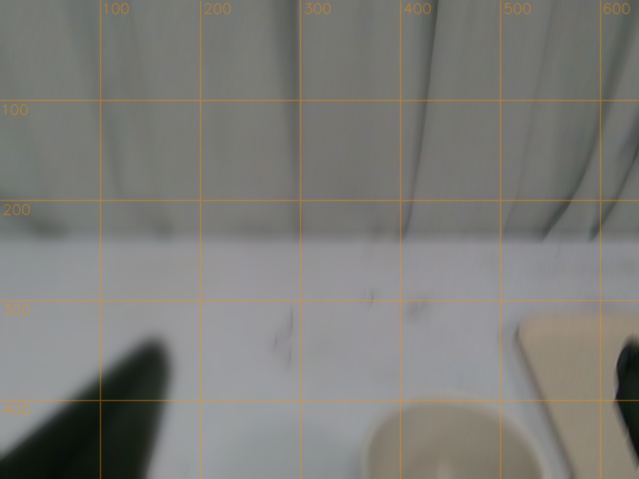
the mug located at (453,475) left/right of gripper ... Right
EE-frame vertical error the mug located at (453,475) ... Down 0.237 meters
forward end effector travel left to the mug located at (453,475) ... 0.144 meters
